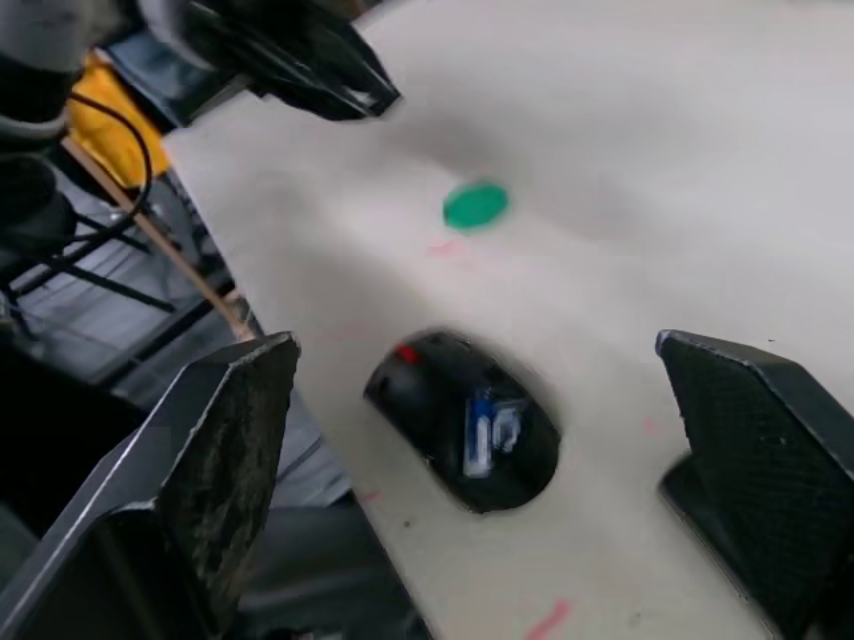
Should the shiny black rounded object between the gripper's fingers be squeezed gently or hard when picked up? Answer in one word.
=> Gently
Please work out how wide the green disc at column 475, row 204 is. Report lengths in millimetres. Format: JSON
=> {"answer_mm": 44}
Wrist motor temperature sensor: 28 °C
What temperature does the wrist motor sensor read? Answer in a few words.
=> 28 °C
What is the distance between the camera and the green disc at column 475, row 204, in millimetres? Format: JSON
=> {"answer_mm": 342}
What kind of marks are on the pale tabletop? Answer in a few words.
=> Faint pink smudges and streaks
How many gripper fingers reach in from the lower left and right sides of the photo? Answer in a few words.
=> Two fingers
